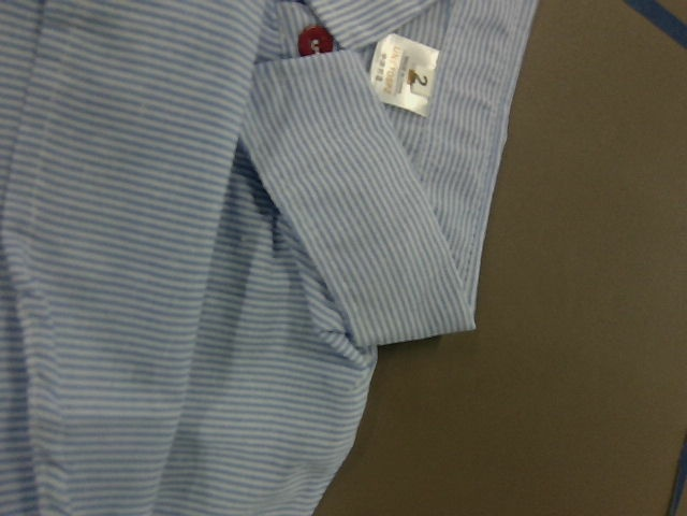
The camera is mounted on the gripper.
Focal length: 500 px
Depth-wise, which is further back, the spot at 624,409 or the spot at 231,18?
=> the spot at 624,409
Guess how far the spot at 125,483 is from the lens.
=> ~0.151 metres
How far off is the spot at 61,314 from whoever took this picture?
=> ~0.138 metres
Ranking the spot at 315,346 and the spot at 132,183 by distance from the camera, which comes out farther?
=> the spot at 315,346
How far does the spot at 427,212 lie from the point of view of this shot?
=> ~0.173 metres
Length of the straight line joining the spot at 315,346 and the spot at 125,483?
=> ~0.071 metres
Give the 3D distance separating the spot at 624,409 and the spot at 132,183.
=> ~0.231 metres
